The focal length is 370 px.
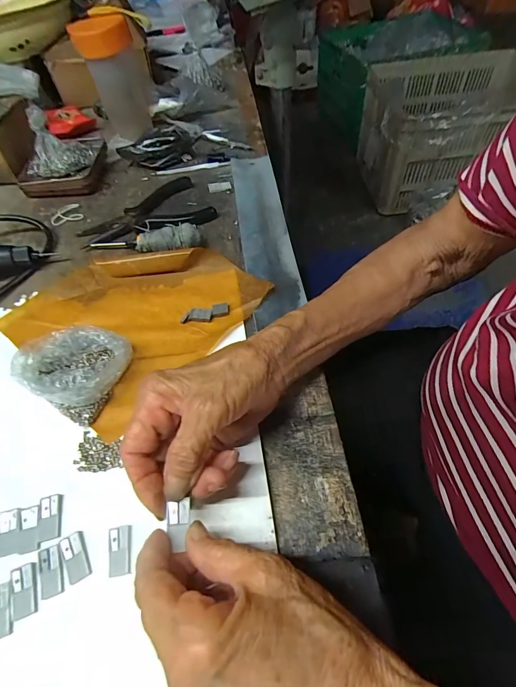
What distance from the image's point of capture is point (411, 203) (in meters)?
1.451

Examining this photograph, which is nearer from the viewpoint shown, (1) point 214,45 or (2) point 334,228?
(1) point 214,45

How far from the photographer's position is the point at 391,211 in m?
1.491

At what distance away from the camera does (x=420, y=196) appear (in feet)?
4.695

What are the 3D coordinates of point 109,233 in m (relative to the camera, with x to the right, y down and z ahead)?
(-0.173, -0.128, 0.435)

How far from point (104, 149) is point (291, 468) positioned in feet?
1.743

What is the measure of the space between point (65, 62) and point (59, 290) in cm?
54.3

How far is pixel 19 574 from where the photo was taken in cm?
23.2

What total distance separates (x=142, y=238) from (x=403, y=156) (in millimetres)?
1197

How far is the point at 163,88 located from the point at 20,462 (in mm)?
647

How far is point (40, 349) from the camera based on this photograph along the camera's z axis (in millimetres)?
296

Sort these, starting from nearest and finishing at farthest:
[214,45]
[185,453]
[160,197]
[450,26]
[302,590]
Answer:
1. [302,590]
2. [185,453]
3. [160,197]
4. [214,45]
5. [450,26]

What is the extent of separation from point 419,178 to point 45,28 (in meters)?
1.224

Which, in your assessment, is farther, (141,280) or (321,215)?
(321,215)

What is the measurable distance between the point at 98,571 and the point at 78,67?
81.3cm

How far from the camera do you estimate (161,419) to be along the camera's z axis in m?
0.221

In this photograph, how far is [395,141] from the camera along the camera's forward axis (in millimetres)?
1256

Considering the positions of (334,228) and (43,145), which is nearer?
(43,145)

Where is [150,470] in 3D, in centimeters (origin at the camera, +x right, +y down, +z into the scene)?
(-6.3, 7.5, 21.9)

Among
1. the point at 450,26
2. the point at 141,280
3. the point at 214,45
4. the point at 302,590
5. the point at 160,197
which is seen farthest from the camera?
the point at 450,26

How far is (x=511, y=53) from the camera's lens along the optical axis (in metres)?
1.481

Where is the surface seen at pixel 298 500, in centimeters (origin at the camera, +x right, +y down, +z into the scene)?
(2.7, 10.5, 24.9)

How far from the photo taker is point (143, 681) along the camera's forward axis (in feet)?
0.656
